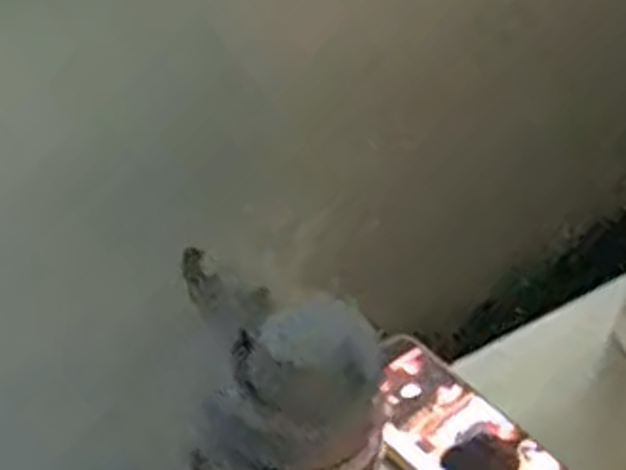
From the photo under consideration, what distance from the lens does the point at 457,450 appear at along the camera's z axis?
2.291ft

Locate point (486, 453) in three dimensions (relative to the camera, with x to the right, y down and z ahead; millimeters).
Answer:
(110, 139, 700)

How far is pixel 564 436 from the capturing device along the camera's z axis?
806 millimetres

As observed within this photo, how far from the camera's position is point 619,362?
81.9cm

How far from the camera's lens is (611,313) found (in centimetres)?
83.0

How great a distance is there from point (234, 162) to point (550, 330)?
1.648ft

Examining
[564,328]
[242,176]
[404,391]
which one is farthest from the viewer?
[242,176]

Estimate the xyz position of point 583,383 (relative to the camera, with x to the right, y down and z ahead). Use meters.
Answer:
(0.199, 0.110, 0.817)

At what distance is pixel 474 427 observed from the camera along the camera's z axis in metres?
0.715

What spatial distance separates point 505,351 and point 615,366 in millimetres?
90

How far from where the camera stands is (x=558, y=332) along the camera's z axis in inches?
32.02

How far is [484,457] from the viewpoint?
0.697 meters

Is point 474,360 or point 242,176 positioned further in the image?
point 242,176

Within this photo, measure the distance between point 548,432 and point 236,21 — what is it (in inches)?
22.74

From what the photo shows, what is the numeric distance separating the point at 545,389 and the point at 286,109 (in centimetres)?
50.6

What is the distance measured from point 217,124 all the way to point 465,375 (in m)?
0.545

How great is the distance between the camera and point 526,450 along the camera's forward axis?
0.701 m

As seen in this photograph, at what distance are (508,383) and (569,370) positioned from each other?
0.054 meters

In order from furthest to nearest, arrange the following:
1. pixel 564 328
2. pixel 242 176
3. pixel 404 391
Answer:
pixel 242 176
pixel 564 328
pixel 404 391

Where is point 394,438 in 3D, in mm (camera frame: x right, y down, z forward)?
(52, 129, 696)

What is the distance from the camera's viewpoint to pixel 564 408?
810 millimetres

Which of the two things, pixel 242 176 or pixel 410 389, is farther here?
pixel 242 176

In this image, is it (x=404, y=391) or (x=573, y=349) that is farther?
(x=573, y=349)
